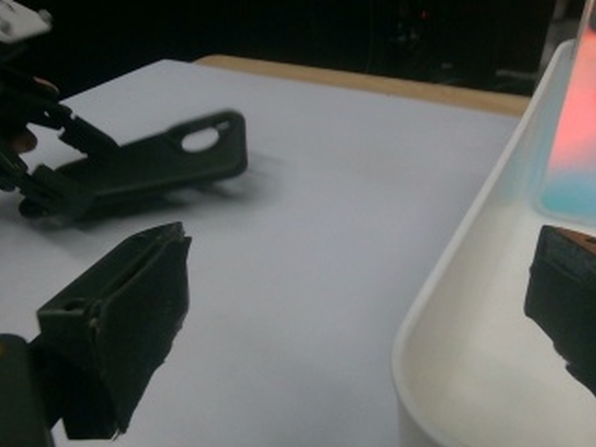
How far away from the viewer does the point at (334, 297) sit? I need it in meters. Reply in plain English. Looks like 0.231 m.
Depth check: which is nearer the camera, the point at (172, 103) or the point at (162, 203)? Reply in plain English. The point at (162, 203) is nearer.
So how far is the point at (334, 297) from the point at (162, 203)? I need it in meters. Reply in plain English. ~0.171 m
How far do you reckon the point at (71, 81) is from the point at (172, 103)? I need it in meters. Reply in plain English. About 0.807 m apart.
Taking 0.7 m as the threshold, is the point at (347, 36) beyond it from the camera? Yep.
